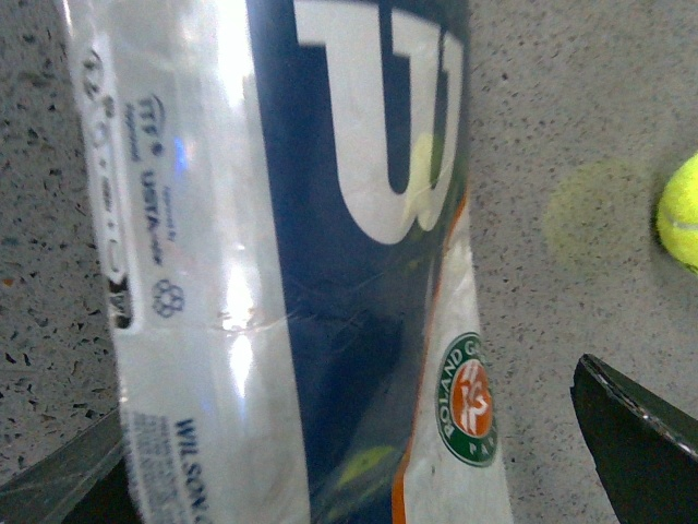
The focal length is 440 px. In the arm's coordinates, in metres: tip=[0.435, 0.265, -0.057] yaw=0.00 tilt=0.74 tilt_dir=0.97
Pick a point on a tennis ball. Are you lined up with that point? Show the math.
Tennis ball: pixel (677, 210)
Where the gripper would land if lowered vertically: (314, 345)
Error right in the picture: about 0.163 m
Error up in the picture: about 0.057 m
Picture right, in the arm's axes = (cos(yaw), sin(yaw)) = (cos(0.00), sin(0.00)) = (1.000, 0.000)
Picture up, in the arm's axes = (-sin(yaw), cos(yaw)) = (0.000, 1.000)
Move = error right * picture right + error up * picture up = 0.163 * (1.000, 0.000) + 0.057 * (0.000, 1.000) = (0.163, 0.057) m
Goal = tip + move = (0.435, 0.265) + (0.163, 0.057) = (0.598, 0.322) m
Length of the move = sqrt(0.163^2 + 0.057^2) = 0.173 m
Lined up (within 0.02 m)? 0.173 >= 0.02, so no
